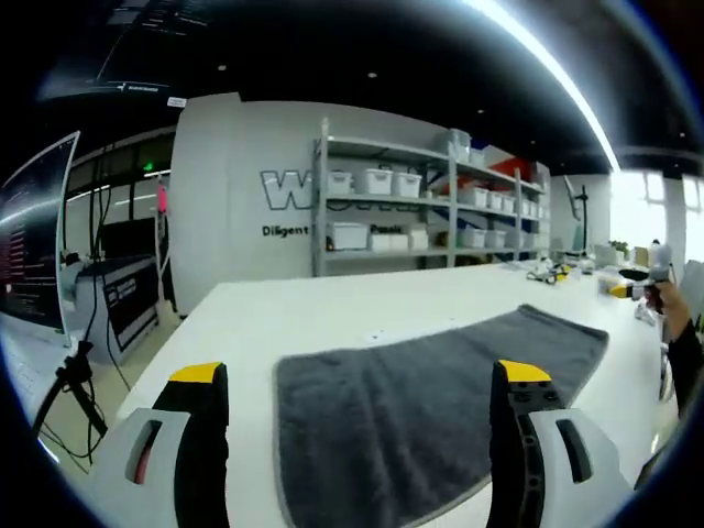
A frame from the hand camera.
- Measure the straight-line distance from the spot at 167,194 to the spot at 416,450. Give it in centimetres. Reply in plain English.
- The estimated distance from the spot at 416,450 to the spot at 167,194 is 281.7 cm.
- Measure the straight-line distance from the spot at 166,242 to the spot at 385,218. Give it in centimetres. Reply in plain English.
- The estimated distance from the spot at 385,218 to the spot at 166,242 is 259.2 cm.
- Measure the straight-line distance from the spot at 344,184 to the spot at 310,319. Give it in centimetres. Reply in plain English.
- The estimated distance from the spot at 310,319 to the spot at 344,184 is 187.7 cm.
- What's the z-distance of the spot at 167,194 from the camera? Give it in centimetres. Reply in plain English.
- The range from the camera to the spot at 167,194 is 182.7 cm.
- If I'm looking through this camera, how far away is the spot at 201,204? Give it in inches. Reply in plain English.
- The spot at 201,204 is at a depth of 80.7 in.
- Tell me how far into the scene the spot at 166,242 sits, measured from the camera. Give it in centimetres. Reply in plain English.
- From the lens, the spot at 166,242 is about 182.1 cm away.
